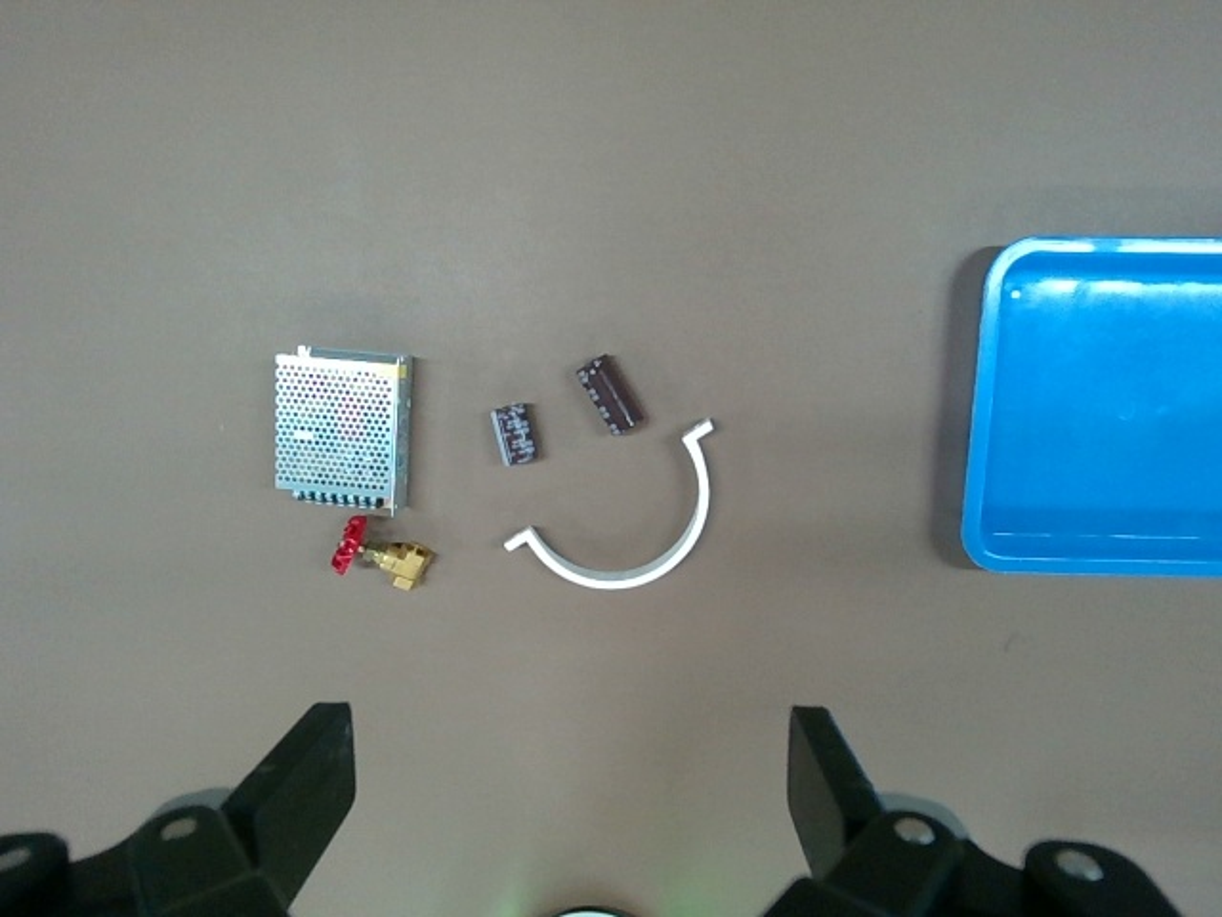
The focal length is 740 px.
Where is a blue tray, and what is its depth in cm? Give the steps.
Location: (1096, 409)
Edge pixels: (1092, 239), (1092, 572)
Size in the image = 572 - 239 = 333 px
Actual size ≈ 26.1 cm
Depth = focal length * actual size / size in the image = 740 * 26.1 / 333 = 58.0 cm
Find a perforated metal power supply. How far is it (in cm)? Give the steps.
Location: (340, 400)
Edge pixels: (338, 505), (344, 352)
Size in the image = sqrt((344 - 338)^2 + (505 - 352)^2) = 153 px
Actual size ≈ 12.4 cm
Depth = focal length * actual size / size in the image = 740 * 12.4 / 153 = 60.0 cm
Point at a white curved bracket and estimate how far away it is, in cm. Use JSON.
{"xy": [569, 572], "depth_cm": 62.0}
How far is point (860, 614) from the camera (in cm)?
64.1
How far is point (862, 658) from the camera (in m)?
0.648
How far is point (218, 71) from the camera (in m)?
0.582
